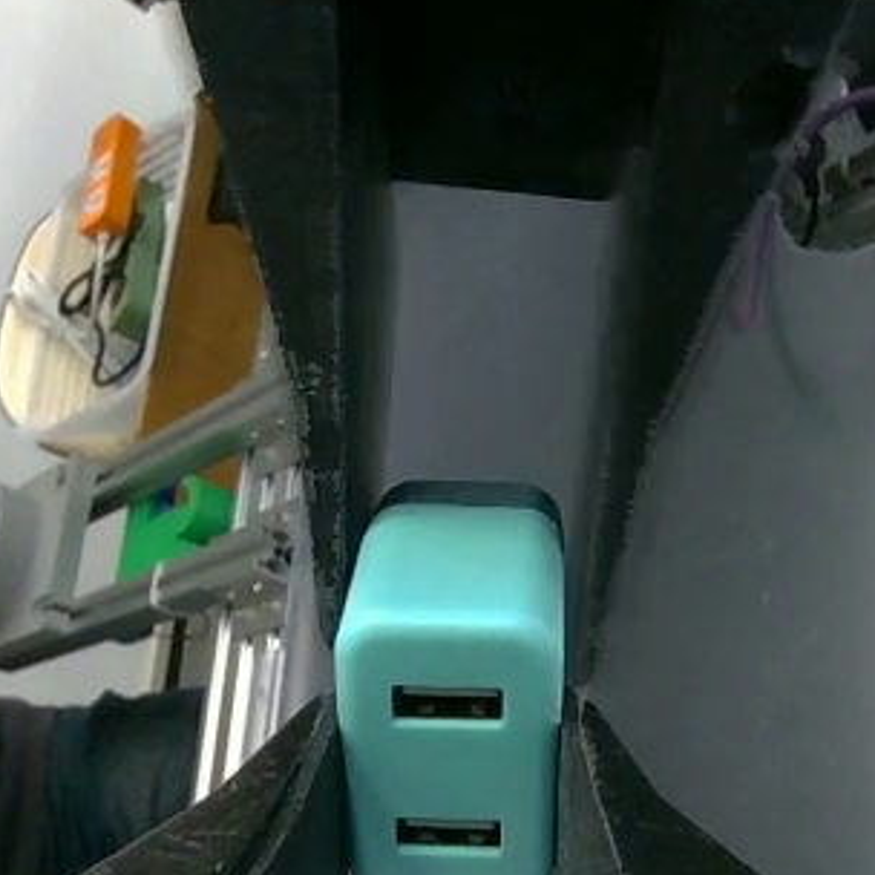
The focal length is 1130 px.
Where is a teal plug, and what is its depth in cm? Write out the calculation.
Pixel: (450, 637)
Edges: (338, 692), (559, 692)
Span in the image = 559 - 338 = 221 px
Physical span ≈ 2.5 cm
Depth = focal length × physical span / span in the image = 1130 × 2.5 / 221 = 12.8 cm
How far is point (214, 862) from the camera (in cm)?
8.7
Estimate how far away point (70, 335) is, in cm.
128.2
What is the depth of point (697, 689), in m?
0.486
